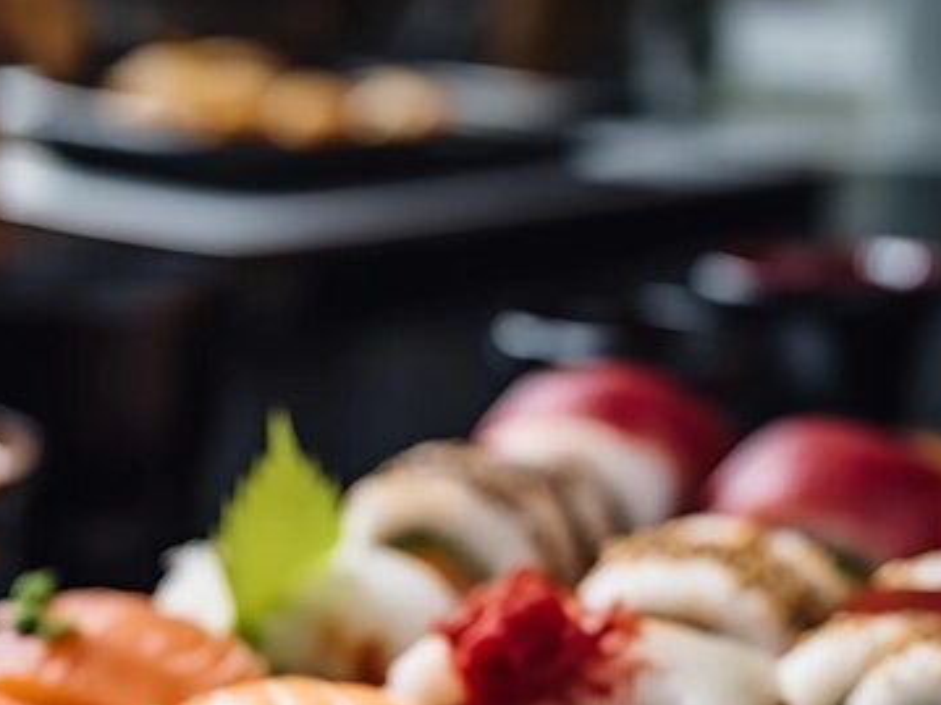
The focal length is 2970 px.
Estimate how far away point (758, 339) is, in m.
0.594
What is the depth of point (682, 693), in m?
0.419
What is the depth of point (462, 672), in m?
0.430
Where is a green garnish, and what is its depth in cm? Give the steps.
Location: (276, 528)
Endpoints: (247, 635), (289, 418)
Size in pixels = √((289 - 247)² + (635 - 418)²) = 221 px
True size ≈ 3.5 cm
Distance = focal length · true size / size in pixels = 2970 · 3.5 / 221 = 47.0 cm
